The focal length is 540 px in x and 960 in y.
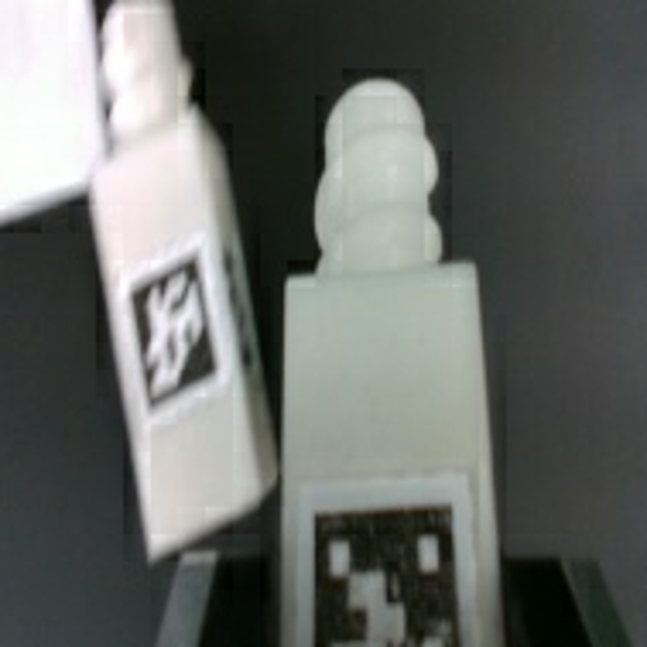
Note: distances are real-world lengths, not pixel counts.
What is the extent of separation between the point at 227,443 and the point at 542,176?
0.359ft

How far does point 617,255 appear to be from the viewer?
169 millimetres

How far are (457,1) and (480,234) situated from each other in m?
0.045

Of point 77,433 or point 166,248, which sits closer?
point 166,248

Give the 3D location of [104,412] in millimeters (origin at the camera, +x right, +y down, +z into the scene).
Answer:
(-69, 16, 175)

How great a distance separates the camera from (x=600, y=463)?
0.545 feet

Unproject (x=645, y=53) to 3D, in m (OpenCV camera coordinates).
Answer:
(0.105, -0.050, 0.172)

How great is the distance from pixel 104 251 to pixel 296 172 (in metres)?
0.060

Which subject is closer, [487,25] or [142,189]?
[142,189]

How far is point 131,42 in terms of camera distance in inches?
6.19

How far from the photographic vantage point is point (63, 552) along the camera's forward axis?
6.88 inches

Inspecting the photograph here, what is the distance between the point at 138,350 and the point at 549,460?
0.123 meters

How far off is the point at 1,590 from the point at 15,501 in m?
0.016

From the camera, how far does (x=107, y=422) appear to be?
0.175 m

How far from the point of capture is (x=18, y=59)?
0.599 ft

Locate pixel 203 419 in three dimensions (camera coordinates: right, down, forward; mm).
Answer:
(-31, 14, 144)

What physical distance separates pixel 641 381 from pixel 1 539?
0.203 metres

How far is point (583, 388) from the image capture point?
0.549 feet

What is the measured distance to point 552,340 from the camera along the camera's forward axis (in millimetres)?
169

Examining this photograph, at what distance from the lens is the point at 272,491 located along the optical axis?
17.0 centimetres
